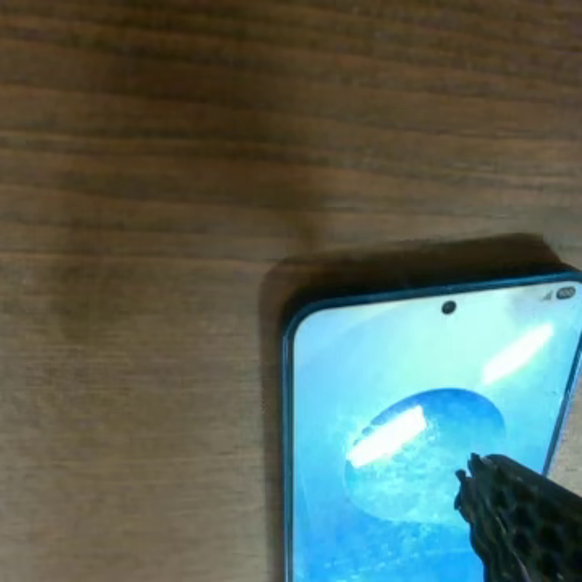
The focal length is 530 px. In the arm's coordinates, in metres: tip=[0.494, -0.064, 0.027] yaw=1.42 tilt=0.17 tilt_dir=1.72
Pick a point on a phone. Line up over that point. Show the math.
Phone: at (432, 371)
Where the gripper would land: (206, 378)
Error right in the image ≈ 0.052 m
Error up in the image ≈ 0.004 m
Image right, in the arm's axes = (cos(yaw), sin(yaw)) = (cos(1.42), sin(1.42)) = (0.150, 0.989)
Image up, in the arm's axes = (-sin(yaw), cos(yaw)) = (-0.989, 0.150)
Move = error right × image right + error up × image up = 0.052 × (0.150, 0.989) + 0.004 × (-0.989, 0.150) = (0.004, 0.052) m
New position = tip + move = (0.494, -0.064) + (0.004, 0.052) = (0.498, -0.012) m
Length of the move = √(0.004² + 0.052²) = 0.052 m
Lined up to begin with (within 0.02 m)? 0.052 ≥ 0.02, so no
